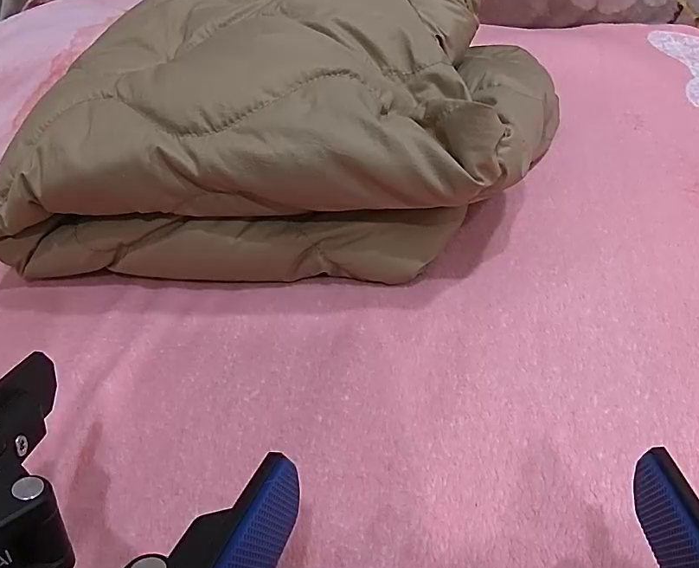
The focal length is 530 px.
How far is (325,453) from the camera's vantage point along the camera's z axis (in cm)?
15.6

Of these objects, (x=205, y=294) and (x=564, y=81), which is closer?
(x=205, y=294)

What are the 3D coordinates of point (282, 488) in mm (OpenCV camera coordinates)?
(-16, 44, 112)

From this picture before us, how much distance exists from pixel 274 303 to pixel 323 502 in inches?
3.66

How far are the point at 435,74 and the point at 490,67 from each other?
5.4 cm

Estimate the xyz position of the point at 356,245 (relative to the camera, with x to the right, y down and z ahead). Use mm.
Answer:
(3, -15, 209)

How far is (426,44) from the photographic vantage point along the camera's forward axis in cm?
23.5

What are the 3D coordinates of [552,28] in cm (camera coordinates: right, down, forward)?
(24.9, -34.4, 61.3)

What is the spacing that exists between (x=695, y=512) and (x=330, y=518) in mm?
96

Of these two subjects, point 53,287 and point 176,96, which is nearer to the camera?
point 176,96

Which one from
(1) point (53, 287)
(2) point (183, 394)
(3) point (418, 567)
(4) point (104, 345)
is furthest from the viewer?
(1) point (53, 287)

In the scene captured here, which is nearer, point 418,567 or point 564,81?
point 418,567

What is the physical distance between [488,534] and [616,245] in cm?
15.9

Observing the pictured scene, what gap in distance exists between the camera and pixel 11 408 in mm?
112

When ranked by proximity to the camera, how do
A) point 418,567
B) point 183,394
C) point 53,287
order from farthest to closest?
point 53,287 > point 183,394 > point 418,567

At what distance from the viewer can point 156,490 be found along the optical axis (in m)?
0.15

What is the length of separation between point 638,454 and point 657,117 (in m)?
0.33

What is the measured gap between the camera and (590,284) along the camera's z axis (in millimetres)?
207

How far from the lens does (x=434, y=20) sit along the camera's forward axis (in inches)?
9.81

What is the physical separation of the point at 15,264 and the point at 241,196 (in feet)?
0.47

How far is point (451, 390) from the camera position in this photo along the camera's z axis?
6.72 inches

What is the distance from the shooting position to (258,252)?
211 millimetres

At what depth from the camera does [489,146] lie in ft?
0.58
